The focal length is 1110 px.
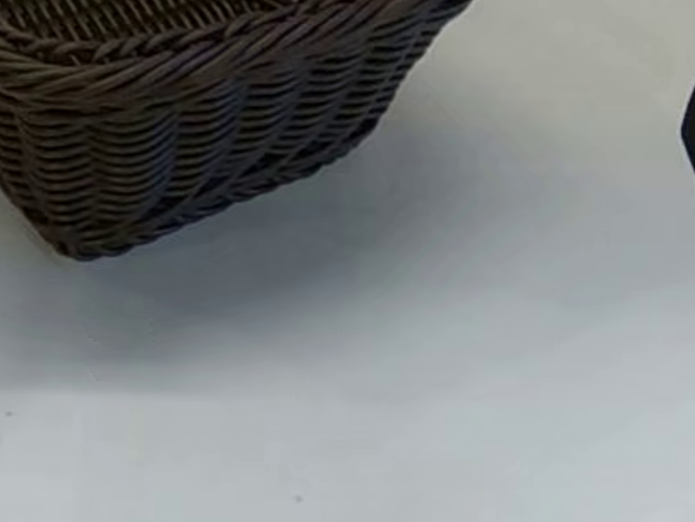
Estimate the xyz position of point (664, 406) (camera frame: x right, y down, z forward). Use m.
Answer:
(0.089, 0.041, 0.346)

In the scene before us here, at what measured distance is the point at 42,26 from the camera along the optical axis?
1.433 feet

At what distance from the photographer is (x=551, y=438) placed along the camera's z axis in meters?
0.330

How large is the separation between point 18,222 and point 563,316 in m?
0.179

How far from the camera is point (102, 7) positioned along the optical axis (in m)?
0.453

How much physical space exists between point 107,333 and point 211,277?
41 millimetres

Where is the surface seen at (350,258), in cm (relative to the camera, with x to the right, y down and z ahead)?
(-0.1, -0.1, 37.2)

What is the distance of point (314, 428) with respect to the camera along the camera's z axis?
321 mm

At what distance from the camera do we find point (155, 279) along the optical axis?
0.353m

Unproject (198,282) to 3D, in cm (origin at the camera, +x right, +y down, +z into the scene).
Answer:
(-4.9, 0.7, 35.5)

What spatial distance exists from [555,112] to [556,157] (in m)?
0.028

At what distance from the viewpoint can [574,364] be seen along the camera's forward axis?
1.154 ft

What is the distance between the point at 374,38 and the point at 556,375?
4.47 inches

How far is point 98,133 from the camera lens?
0.299 metres

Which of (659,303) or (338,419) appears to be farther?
(659,303)

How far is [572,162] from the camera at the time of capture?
1.393 feet

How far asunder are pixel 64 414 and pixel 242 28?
12.0 centimetres

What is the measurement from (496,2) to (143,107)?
9.93 inches

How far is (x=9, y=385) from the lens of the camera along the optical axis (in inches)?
12.40
